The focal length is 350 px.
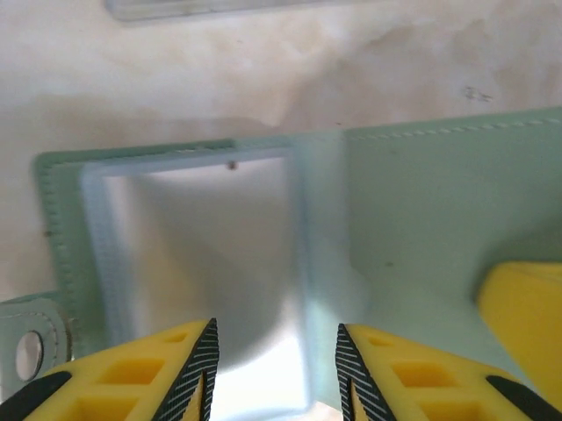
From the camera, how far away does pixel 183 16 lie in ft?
0.346

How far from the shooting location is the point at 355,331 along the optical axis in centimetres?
8.4

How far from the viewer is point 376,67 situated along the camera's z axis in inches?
5.11

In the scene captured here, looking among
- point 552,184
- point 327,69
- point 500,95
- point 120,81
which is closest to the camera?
point 552,184

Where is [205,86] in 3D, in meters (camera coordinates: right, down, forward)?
(-0.023, -0.041, 0.111)

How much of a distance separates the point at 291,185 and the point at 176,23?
0.062 meters

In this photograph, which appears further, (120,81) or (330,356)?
(330,356)

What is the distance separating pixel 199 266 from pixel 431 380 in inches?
2.70

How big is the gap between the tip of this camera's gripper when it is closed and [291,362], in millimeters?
32

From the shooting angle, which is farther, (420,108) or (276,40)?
(420,108)

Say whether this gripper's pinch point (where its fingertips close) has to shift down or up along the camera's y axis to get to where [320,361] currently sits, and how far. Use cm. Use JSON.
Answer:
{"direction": "down", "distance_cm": 2.2}

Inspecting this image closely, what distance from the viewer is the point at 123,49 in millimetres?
101

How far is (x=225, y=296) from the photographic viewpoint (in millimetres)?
110

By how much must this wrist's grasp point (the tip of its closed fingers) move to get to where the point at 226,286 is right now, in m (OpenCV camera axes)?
(-0.016, -0.011, 0.016)

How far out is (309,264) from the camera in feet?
0.403

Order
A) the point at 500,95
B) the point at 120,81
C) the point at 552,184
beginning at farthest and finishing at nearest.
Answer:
the point at 500,95, the point at 120,81, the point at 552,184

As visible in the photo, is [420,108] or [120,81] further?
[420,108]

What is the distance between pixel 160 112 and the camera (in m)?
0.107

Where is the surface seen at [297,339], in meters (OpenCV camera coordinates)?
(0.008, 0.044, 0.120)

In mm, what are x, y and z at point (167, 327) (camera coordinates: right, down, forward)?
(-35, 37, 111)

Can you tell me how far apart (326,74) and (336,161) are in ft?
0.105

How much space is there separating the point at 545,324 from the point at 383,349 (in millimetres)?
33

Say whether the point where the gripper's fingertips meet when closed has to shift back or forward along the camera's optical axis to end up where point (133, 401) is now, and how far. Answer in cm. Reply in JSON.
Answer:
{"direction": "back", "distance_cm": 3.5}

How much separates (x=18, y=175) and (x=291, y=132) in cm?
8.5

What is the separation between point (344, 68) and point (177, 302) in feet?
0.327

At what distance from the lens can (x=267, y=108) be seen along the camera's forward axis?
11.8 centimetres

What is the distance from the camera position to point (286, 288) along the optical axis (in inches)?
4.58
